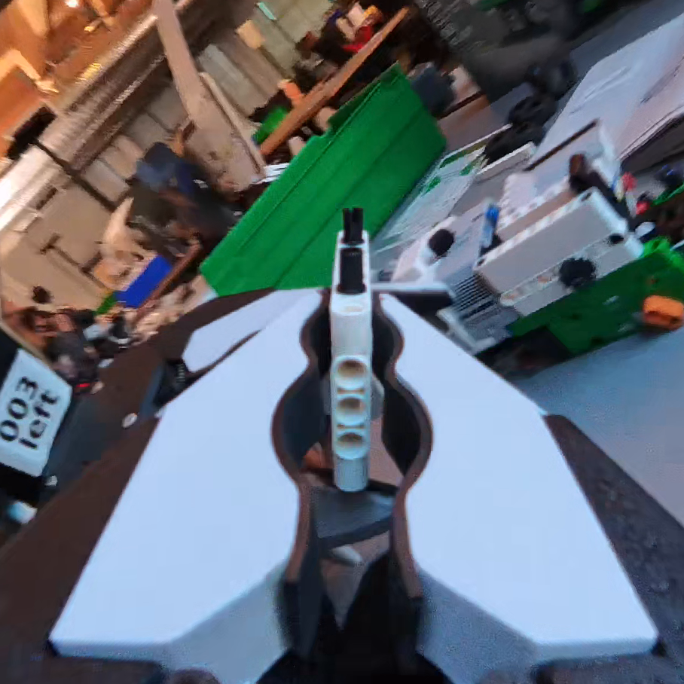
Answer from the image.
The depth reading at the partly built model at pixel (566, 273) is 22cm.
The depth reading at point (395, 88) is 65cm.
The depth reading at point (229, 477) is 8cm.
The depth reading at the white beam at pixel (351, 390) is 12cm.
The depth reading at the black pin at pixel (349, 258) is 13cm.
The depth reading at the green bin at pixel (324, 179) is 63cm.
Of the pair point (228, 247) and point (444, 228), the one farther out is point (228, 247).
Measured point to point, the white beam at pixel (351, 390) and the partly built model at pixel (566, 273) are 14cm apart.
